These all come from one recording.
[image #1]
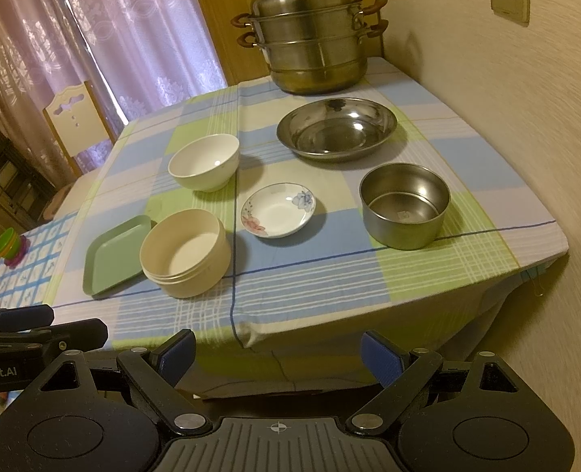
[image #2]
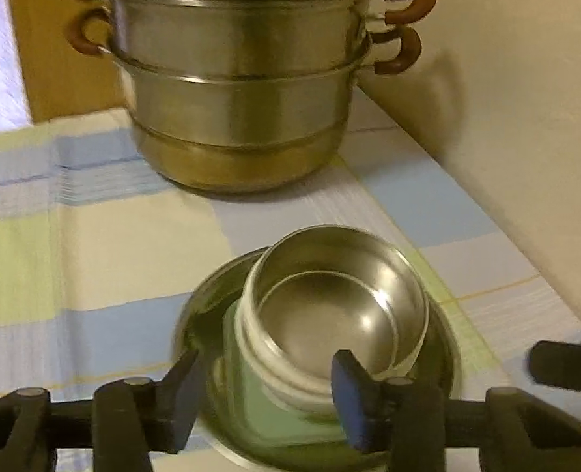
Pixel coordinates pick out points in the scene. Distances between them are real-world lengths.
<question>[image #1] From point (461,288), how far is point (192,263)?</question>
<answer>34.3 centimeters.</answer>
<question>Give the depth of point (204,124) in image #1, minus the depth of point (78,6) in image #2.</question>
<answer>17.1 centimeters.</answer>
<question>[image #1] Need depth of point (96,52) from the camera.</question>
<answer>128.1 centimeters.</answer>
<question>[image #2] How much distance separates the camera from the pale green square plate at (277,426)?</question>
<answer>32.9 centimeters.</answer>
